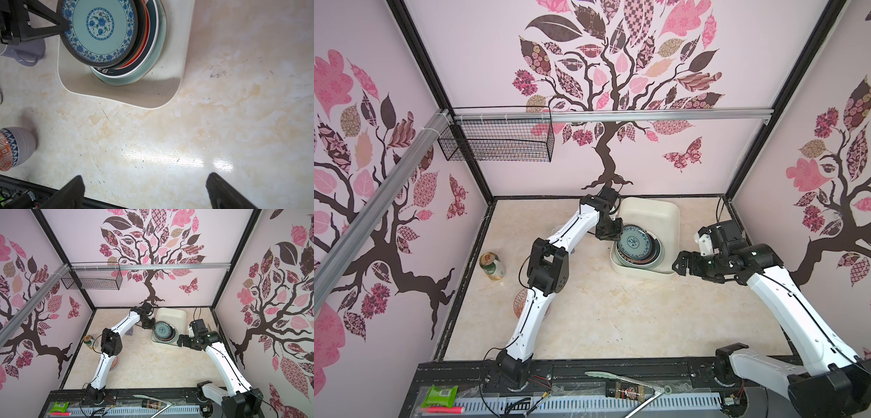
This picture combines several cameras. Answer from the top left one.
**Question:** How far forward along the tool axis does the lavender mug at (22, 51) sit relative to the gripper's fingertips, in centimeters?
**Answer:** It's 30.4 centimeters.

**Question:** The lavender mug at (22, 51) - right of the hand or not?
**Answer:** No

